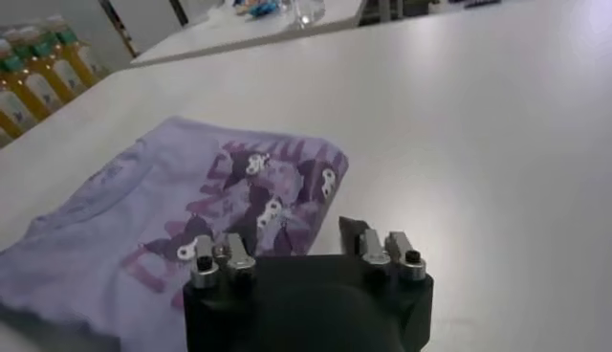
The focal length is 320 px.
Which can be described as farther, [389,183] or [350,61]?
[350,61]

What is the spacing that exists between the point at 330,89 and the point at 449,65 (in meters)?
0.147

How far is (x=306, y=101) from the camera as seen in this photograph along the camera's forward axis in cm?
40.3

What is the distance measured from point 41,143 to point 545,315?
2.349ft

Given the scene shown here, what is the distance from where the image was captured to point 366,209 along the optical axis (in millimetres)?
250

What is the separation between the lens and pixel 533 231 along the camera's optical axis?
200 mm

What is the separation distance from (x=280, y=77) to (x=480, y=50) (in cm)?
27.3

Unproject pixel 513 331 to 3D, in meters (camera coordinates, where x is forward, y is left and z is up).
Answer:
(0.164, -0.107, -0.079)

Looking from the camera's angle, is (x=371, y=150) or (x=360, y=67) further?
(x=360, y=67)

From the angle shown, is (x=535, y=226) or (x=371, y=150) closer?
(x=535, y=226)

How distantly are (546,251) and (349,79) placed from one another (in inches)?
11.85

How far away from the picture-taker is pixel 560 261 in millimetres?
182

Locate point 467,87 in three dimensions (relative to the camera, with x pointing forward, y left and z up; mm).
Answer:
(336, -168, 98)

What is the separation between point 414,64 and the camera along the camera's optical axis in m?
0.401

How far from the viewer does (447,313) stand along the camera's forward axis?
179mm

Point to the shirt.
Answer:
(191, 201)

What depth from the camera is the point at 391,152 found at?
291 mm

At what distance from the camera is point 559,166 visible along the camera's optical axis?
9.05 inches
